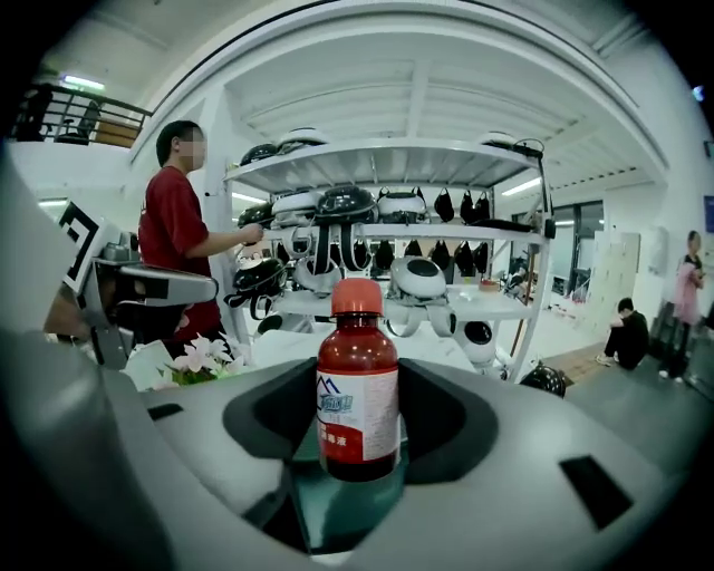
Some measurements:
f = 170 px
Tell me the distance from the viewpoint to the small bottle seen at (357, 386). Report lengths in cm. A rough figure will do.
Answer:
9
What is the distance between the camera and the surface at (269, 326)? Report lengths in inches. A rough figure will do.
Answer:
42
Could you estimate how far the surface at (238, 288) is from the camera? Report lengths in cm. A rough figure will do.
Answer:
96
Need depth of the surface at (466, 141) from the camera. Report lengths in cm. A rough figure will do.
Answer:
180
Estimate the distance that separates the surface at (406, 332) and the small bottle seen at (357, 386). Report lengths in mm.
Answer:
752
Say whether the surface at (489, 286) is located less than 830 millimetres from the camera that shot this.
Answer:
No.
